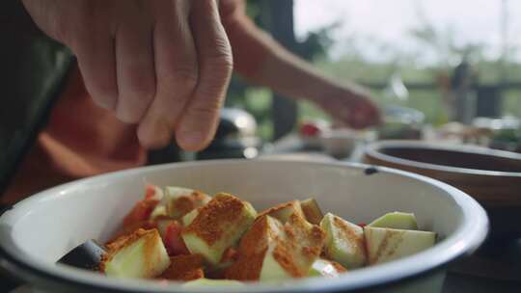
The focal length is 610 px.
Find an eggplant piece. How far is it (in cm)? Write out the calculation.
Pixel: (85, 255)
Edges: (58, 262), (105, 251)
Apparent span = √((105 − 58)² + (262 − 251)²) = 48 px
Real span ≈ 2.9 cm
Depth = focal length × real span ÷ apparent span = 610 × 2.9 ÷ 48 = 36.9 cm
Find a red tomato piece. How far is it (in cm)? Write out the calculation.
Pixel: (140, 212)
Edges: (123, 226), (158, 200)
Apparent span = √((158 − 123)² + (226 − 200)²) = 44 px
Real span ≈ 3.0 cm
Depth = focal length × real span ÷ apparent span = 610 × 3.0 ÷ 44 = 41.6 cm
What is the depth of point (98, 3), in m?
0.37
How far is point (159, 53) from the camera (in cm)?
37.8
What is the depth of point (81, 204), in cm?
40.0
